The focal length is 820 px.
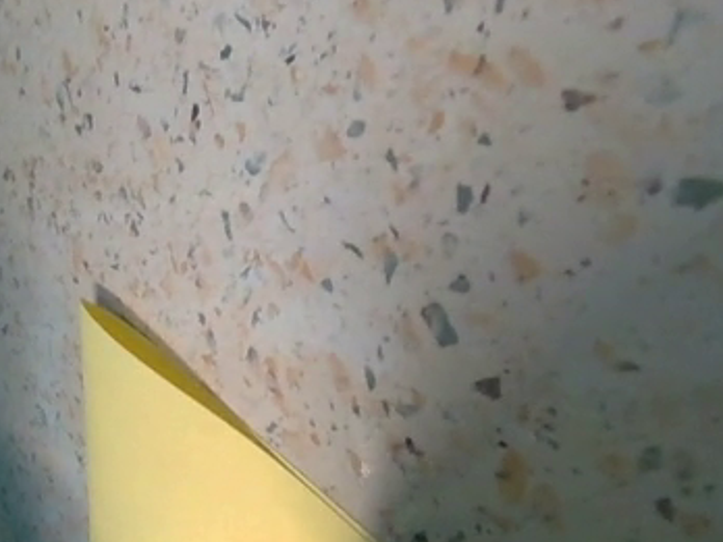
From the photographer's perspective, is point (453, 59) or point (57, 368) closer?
point (453, 59)

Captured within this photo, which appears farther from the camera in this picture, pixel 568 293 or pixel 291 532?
pixel 291 532

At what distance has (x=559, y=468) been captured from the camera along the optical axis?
0.071 metres

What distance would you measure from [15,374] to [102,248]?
0.064 meters

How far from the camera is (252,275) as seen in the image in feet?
0.329

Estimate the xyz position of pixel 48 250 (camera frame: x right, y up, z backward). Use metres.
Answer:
(-0.057, 0.004, -0.148)

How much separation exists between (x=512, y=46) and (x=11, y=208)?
122mm

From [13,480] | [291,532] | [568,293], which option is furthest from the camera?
[13,480]

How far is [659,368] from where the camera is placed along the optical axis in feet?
0.203

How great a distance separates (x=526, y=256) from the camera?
0.069m

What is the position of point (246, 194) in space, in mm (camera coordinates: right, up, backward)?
(-14, 9, -98)

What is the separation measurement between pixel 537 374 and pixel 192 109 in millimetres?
57

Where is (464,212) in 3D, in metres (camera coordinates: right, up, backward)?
(0.009, 0.005, -0.073)

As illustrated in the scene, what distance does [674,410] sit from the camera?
0.202 ft

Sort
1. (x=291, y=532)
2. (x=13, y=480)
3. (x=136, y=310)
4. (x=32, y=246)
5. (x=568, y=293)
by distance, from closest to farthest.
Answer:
(x=568, y=293) → (x=291, y=532) → (x=136, y=310) → (x=32, y=246) → (x=13, y=480)

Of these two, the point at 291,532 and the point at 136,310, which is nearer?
the point at 291,532

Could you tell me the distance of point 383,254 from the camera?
0.269ft

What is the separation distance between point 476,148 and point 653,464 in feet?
0.098

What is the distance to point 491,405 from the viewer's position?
7.5cm

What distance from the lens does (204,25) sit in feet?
0.320

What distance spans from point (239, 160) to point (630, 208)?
5.1cm

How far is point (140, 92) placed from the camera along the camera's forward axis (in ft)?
0.366

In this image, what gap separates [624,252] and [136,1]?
2.97 inches
